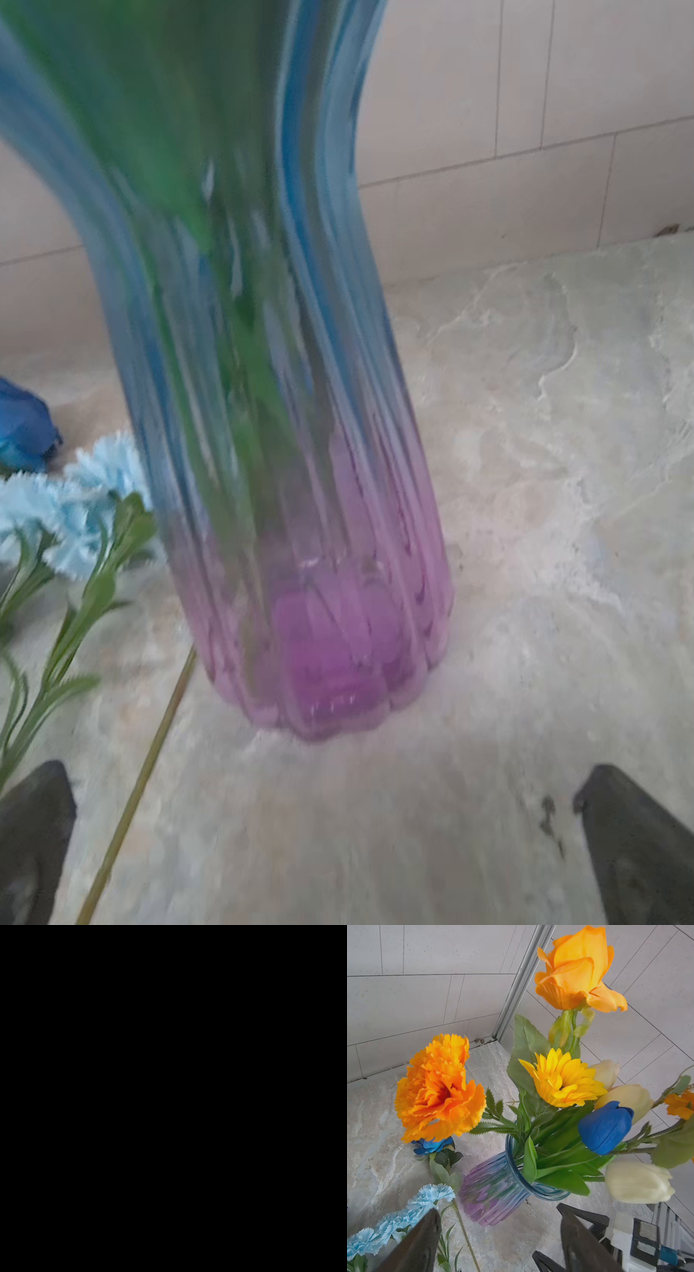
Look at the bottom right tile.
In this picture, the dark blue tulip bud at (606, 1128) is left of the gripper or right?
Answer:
right
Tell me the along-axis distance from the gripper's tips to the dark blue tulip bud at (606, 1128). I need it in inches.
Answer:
3 in
